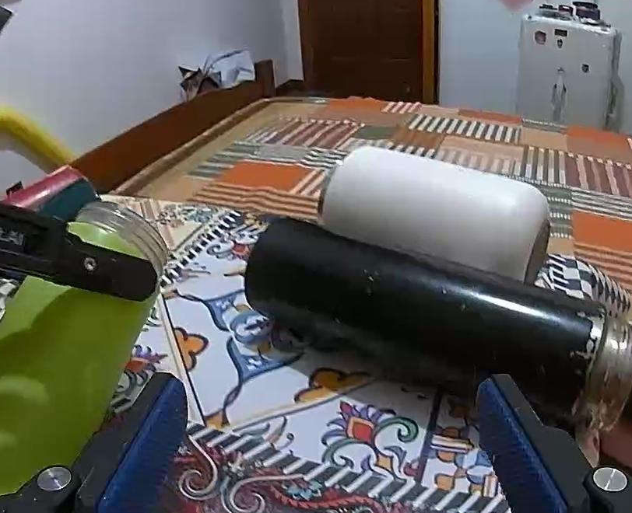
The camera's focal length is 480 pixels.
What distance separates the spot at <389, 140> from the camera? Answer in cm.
110.2 cm.

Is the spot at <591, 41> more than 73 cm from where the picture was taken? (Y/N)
Y.

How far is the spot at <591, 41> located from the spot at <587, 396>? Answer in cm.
166.5 cm.

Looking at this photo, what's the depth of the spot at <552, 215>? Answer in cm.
76.0 cm.

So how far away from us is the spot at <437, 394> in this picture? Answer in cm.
23.9 cm.

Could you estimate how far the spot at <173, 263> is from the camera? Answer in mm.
372 mm.

